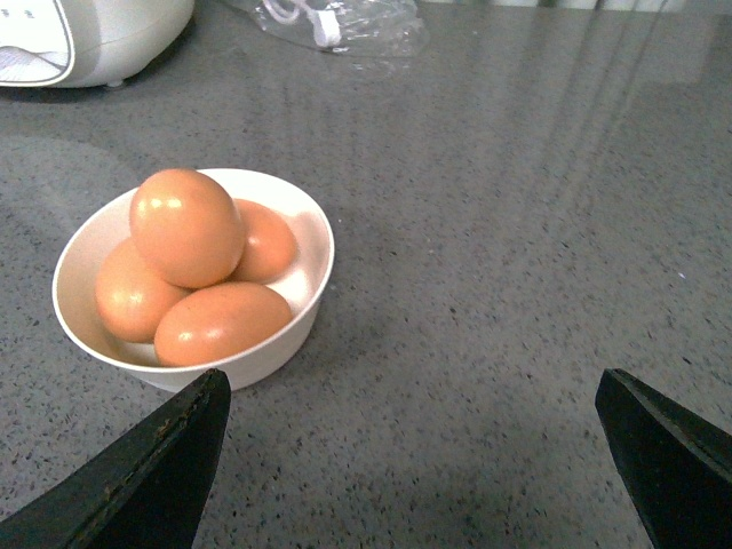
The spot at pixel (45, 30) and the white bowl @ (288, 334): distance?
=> 30.0 cm
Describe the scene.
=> A white bowl holding brown eggs sits on a dark grey speckled surface. A rounded white object and a clear plastic item with a white part are partly visible at the back. Two black gripper fingers reach in from the bottom corners.
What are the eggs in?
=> The eggs are in the white bowl.
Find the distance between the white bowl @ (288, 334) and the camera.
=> 17.9 cm
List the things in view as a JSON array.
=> ["white bowl", "brown eggs", "dark speckled surface", "white rounded object", "clear plastic item with a white part", "black gripper fingers"]
